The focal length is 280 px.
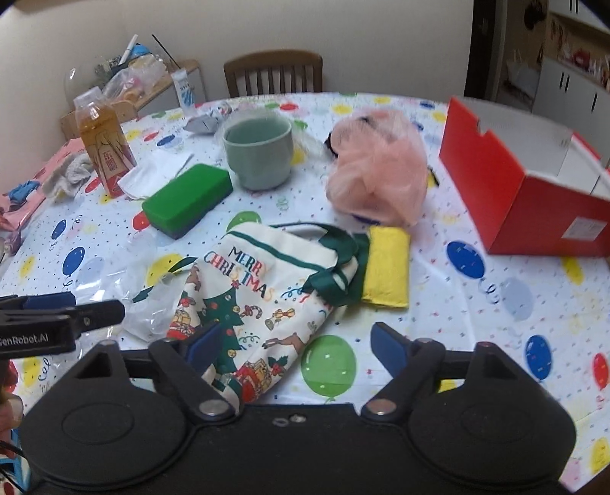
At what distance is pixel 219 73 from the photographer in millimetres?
1092

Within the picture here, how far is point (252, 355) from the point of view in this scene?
0.602 ft

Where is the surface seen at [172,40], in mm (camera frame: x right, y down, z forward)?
(-597, -1027, 930)

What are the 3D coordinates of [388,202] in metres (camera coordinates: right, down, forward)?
(0.087, -0.056, 0.267)

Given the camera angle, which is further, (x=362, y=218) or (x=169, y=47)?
(x=169, y=47)

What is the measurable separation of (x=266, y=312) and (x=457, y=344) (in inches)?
6.68

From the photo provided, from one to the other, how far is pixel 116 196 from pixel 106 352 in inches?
17.05

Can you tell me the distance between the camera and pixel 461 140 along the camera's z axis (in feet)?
0.999

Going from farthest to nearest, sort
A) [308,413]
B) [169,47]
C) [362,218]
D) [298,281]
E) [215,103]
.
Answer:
[169,47] > [215,103] > [362,218] > [298,281] > [308,413]

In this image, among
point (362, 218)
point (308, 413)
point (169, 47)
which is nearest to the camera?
point (308, 413)

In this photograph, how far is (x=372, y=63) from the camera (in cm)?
102.8

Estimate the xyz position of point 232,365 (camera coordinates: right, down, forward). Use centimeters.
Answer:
(-5.5, 8.6, 21.6)

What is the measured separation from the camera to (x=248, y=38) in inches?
37.78

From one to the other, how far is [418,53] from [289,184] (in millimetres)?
1167

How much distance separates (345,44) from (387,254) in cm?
118.7

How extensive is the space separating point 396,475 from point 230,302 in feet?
0.687

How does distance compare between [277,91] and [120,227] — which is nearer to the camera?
[120,227]

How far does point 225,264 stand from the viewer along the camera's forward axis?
24.3 centimetres

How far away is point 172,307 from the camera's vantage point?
0.207 metres

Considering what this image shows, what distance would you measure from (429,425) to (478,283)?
25.1 centimetres

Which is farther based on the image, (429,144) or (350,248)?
(429,144)

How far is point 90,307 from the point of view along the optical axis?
148 millimetres

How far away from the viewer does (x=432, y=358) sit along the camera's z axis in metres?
0.078
